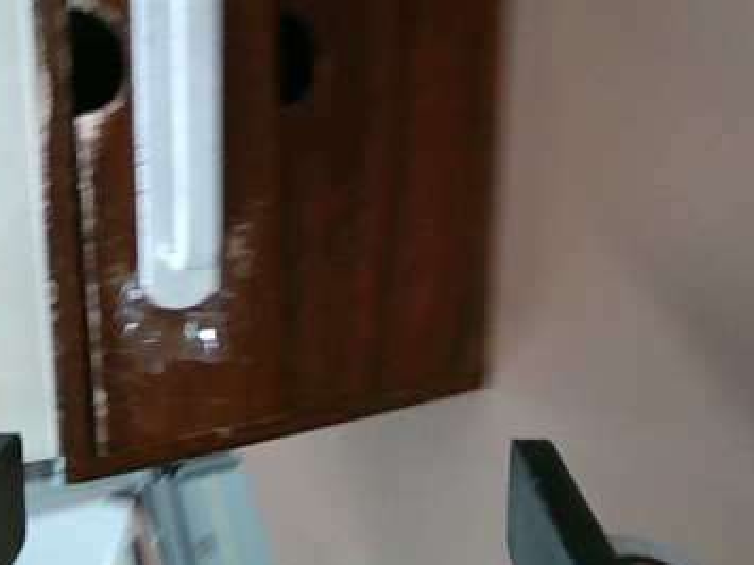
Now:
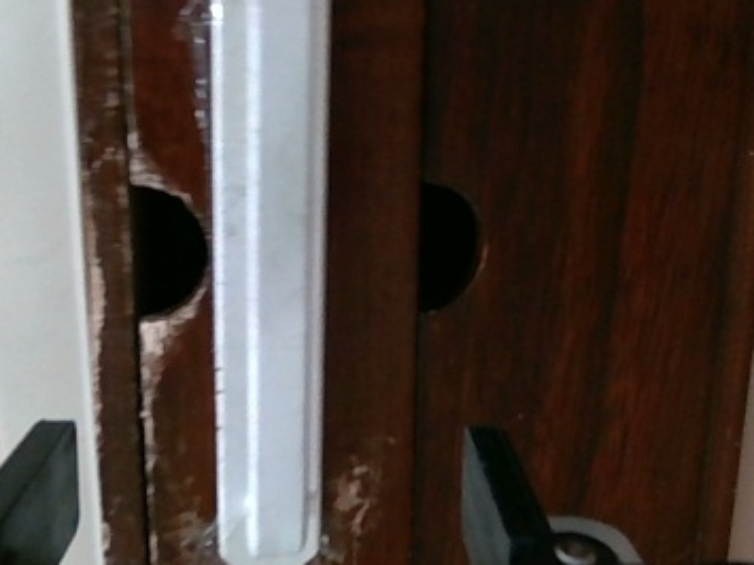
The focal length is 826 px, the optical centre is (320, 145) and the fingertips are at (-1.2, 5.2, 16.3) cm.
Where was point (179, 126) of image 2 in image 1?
out of view
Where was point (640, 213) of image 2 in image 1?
[423, 37]
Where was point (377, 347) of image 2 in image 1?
[251, 132]
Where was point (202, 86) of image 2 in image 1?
out of view
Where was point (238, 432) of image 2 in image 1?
[160, 194]
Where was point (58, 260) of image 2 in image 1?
[12, 67]
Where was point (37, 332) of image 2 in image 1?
out of view
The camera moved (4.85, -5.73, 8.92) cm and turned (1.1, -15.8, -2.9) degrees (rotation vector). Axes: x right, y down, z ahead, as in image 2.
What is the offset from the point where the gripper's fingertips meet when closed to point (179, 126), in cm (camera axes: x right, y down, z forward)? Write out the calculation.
Match in image 1: out of view, so can't triangulate
Depth ≈ 22.2 cm
Right of the camera = (x - centre x) * depth / focal length = (179 - 320) * 22.2 / 826 = -3.8 cm
Down from the camera = (y - centre y) * depth / focal length = (126 - 145) * 22.2 / 826 = -0.5 cm
From the fingertips = (right, down, depth) - fingertips = (-3.8, -0.5, 22.2) - (-1.2, 5.2, 16.3) = (-2.6, -5.7, 5.9) cm
Is that point where the fingertips would close? no
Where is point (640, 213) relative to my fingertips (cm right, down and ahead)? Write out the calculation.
Match in image 1: (423, 37)
Lens distortion: small
Corrected for the turn = (423, 37) rotated by (-1.1, 15.8, 2.9) degrees = (674, 57)
Disparity in y = 57 - 213 = -156 px
Pixels from centre = 57 - 145 = -88 px
Depth = (focal length * move down - pixels from centre * move ahead) / disparity = (826 * (-5.73) - (-88) * 8.92) / (-156) = (-4732.98 - (-784.96)) / (-156) = -3948.02 / (-156) = 25.3 cm
Right of the camera = (x - centre x) * depth / focal length = (640 - 320) * 25.3 / 826 = 9.8 cm
Down from the camera = (y - centre y) * depth / focal length = (213 - 145) * 25.3 / 826 = 2.1 cm
From the fingertips = (right, down, depth) - fingertips = (9.8, 2.1, 25.3) - (-1.2, 5.2, 16.3) = (11.0, -3.1, 9.0) cm
Is that point where the fingertips would close? no
